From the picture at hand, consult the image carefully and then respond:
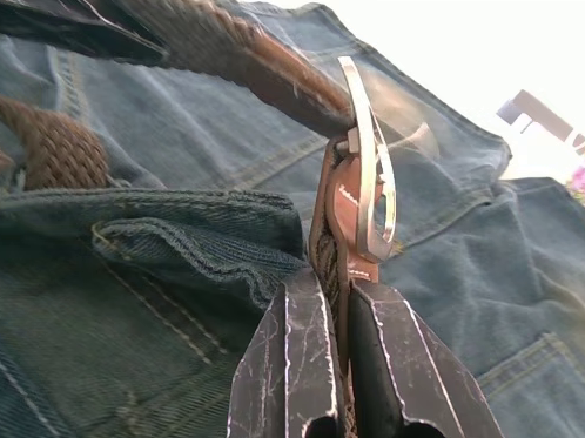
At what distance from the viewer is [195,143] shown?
0.752ft

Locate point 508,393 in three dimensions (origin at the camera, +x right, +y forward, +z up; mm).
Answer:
(96, 199, -78)

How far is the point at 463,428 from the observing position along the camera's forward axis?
59 mm

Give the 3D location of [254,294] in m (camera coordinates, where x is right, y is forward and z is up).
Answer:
(-0.010, 0.127, -0.021)

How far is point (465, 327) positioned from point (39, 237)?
0.598 feet

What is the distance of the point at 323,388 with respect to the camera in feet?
0.202

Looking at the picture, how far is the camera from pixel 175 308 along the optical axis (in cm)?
14.9

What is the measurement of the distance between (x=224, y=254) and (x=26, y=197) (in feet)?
0.192

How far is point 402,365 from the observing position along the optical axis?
0.067 metres

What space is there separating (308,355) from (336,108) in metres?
0.063

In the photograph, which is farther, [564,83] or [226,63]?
[564,83]

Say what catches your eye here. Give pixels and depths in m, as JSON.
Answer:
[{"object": "silver buckle", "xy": [375, 156], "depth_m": 0.102}]

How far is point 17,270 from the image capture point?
0.138 metres

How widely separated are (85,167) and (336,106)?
84mm

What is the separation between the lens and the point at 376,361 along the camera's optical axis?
0.068m

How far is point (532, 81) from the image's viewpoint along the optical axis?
2.254ft

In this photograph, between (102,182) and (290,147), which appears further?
(290,147)

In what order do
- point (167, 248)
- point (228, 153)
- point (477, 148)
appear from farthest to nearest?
1. point (477, 148)
2. point (228, 153)
3. point (167, 248)
